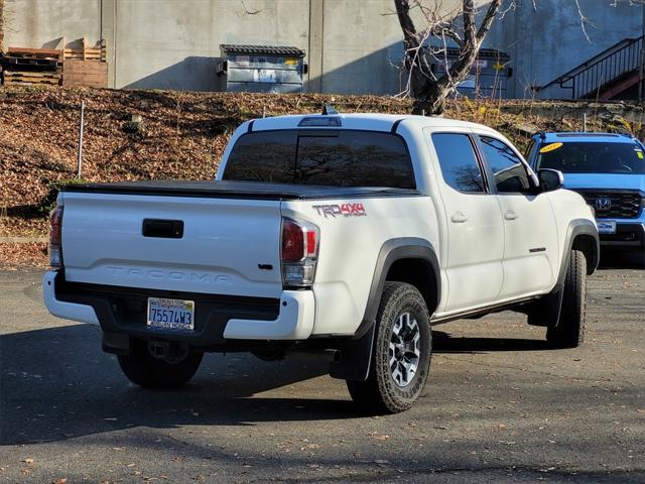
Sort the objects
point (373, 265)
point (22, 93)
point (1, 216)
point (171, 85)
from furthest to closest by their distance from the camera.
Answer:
point (171, 85) → point (22, 93) → point (1, 216) → point (373, 265)

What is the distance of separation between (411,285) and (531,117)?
18996mm

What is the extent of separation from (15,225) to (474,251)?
1175cm

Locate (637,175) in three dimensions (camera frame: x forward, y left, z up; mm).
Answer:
(15188, -4647, 974)

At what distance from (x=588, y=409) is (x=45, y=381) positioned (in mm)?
3903

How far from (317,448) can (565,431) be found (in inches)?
63.0

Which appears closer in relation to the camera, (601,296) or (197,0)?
(601,296)

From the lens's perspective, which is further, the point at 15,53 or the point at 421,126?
the point at 15,53

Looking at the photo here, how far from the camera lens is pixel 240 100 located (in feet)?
79.6

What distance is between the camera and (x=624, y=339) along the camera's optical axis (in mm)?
9664

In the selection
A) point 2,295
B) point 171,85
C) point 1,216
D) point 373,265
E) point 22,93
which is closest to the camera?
point 373,265

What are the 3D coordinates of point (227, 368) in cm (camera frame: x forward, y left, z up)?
(827, 77, -102)

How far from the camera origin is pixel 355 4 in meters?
33.5

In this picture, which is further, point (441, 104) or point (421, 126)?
point (441, 104)

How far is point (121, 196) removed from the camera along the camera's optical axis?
637 cm

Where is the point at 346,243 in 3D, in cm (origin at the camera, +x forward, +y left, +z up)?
(611, -14, -1)

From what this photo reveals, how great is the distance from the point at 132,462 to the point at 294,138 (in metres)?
2.94

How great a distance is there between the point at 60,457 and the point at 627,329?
20.9 feet

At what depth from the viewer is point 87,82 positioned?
27953 millimetres

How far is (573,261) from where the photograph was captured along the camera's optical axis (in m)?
9.10

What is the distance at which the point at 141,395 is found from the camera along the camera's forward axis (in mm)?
7281

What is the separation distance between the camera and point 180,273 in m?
6.25

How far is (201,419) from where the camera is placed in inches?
260
